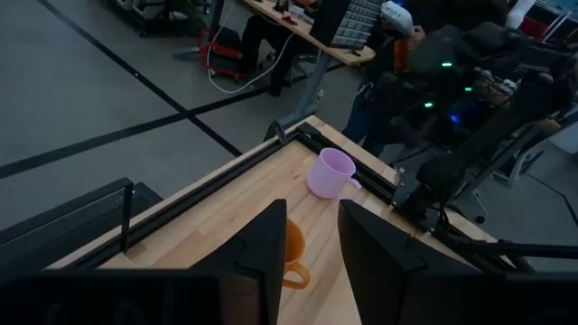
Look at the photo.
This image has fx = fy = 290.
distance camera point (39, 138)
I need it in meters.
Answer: 1.65 m
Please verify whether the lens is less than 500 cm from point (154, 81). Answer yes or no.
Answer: yes
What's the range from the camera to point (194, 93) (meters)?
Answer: 2.63 m
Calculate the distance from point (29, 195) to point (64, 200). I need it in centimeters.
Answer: 14 cm
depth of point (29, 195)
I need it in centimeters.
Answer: 138 cm
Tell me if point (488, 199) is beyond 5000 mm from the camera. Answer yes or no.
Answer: no
